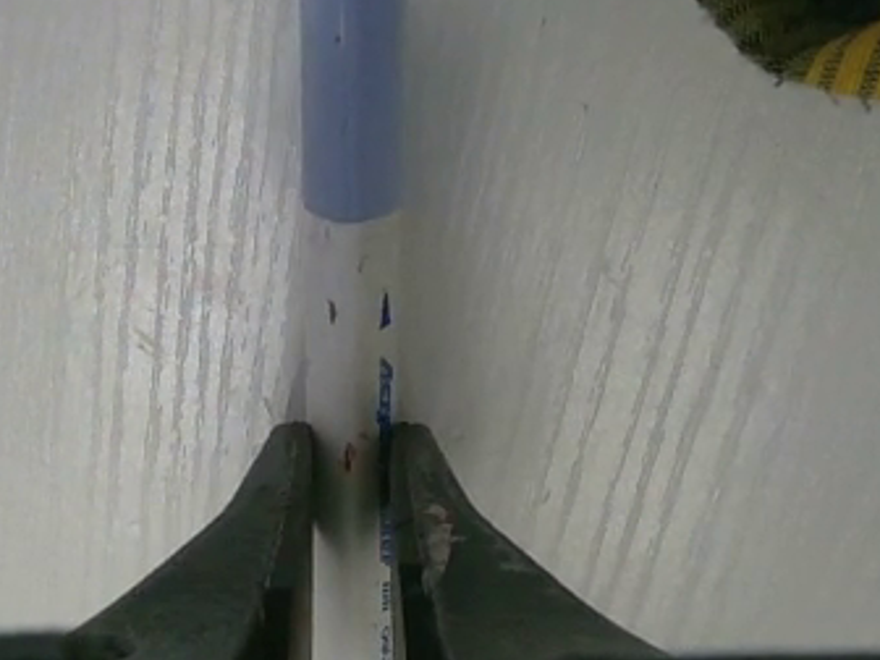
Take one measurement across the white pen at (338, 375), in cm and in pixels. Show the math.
Real size ≈ 1.2 cm
Opposite edges: (305, 375), (394, 375)
Apparent size = 394 − 305 = 89 px
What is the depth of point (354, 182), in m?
0.129
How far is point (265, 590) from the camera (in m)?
0.087
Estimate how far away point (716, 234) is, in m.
0.136
